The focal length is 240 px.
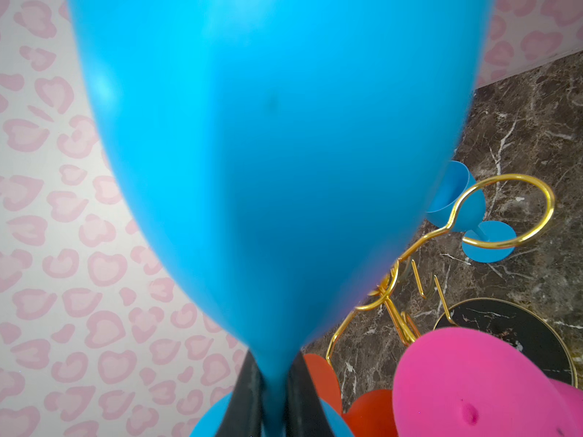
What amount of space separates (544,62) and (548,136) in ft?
0.626

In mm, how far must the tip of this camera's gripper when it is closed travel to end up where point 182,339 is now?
565

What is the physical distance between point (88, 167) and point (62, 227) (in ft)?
0.398

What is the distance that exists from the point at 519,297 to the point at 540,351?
0.246 ft

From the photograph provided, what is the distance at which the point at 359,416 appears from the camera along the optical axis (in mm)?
225

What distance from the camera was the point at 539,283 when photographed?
14.67 inches

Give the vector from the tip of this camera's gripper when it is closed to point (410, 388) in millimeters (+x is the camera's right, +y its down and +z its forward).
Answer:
(75, 42, 52)

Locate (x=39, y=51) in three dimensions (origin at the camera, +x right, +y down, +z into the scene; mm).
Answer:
(-474, -296, 425)

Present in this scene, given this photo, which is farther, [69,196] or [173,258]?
[69,196]

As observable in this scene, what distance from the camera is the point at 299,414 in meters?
0.063

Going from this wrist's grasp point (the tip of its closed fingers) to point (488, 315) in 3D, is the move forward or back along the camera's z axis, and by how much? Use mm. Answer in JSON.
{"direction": "forward", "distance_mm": 287}

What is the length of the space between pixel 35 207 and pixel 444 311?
2.466 ft

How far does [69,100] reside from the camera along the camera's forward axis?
17.63 inches

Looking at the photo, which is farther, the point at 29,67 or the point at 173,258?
the point at 29,67

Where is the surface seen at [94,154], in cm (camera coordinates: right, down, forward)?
(-40.2, -12.1, 46.9)

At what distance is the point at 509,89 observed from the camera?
0.559 meters

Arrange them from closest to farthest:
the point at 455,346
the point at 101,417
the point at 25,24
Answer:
the point at 455,346
the point at 25,24
the point at 101,417

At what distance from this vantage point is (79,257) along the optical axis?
18.22 inches

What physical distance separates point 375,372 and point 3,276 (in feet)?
2.345

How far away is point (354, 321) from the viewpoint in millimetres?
574

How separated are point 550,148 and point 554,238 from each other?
0.523 feet

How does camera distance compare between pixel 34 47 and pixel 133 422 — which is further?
pixel 133 422

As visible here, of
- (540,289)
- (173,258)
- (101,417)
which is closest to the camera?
(173,258)

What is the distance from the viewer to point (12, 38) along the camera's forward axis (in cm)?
40.6

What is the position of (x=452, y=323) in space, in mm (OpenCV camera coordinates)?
(254, 157, 410)

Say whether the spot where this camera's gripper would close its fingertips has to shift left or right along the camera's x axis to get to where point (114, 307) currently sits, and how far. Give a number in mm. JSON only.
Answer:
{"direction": "left", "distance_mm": 368}

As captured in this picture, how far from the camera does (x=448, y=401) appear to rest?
5.23 inches
